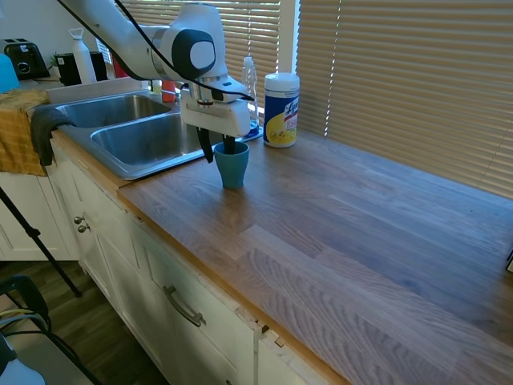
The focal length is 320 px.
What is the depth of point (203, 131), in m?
0.768
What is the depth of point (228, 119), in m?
0.675
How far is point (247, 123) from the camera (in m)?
0.674
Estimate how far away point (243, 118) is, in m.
0.662
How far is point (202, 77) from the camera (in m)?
0.648
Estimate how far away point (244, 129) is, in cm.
67.1
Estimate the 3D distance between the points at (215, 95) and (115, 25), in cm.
20.7
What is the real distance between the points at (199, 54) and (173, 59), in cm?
5.1
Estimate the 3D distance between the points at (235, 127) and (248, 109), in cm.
4.7
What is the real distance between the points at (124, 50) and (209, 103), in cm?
18.7
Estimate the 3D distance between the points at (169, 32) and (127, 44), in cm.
9.0
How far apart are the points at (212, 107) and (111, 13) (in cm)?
24.8
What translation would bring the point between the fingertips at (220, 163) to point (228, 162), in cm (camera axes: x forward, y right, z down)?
-4.1, 2.4, 0.2
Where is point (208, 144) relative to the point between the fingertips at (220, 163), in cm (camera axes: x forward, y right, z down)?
-0.2, -3.0, -4.6
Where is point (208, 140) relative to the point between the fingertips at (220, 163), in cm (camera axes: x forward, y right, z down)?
-0.4, -2.7, -5.5
